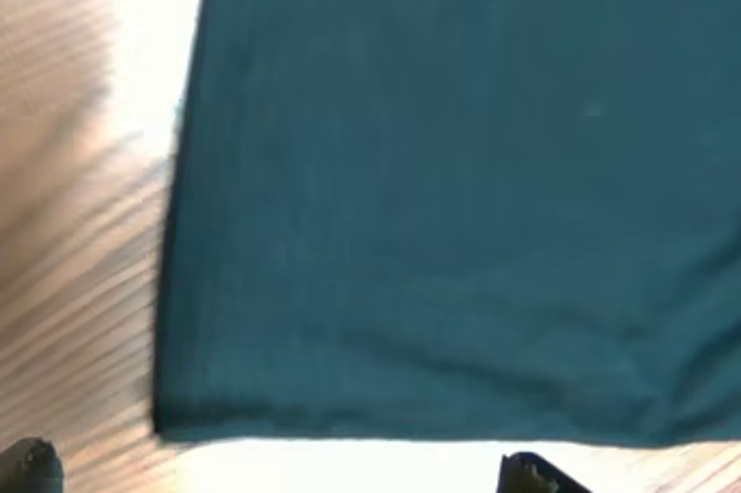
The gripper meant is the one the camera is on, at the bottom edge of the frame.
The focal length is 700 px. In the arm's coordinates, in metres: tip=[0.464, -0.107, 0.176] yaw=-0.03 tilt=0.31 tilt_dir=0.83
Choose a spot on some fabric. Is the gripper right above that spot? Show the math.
Fabric: pixel (569, 209)
Spot straight below the gripper: (182, 217)
Gap right in the picture ≈ 0.166 m
Gap up in the picture ≈ -0.002 m
Picture right, in the arm's axes = (cos(yaw), sin(yaw)) = (cos(-0.03), sin(-0.03)) = (1.000, -0.030)
Picture up, in the arm's axes = (-sin(yaw), cos(yaw)) = (0.030, 1.000)
Move = gap right × picture right + gap up × picture up = 0.166 × (1.000, -0.030) + (-0.002) × (0.030, 1.000) = (0.166, -0.007) m
New position = tip + move = (0.464, -0.107) + (0.166, -0.007) = (0.630, -0.114) m
Length of the move = √(0.166² + (-0.007)²) = 0.166 m
Lined up (within 0.02 m)? 0.166 ≥ 0.02, so no
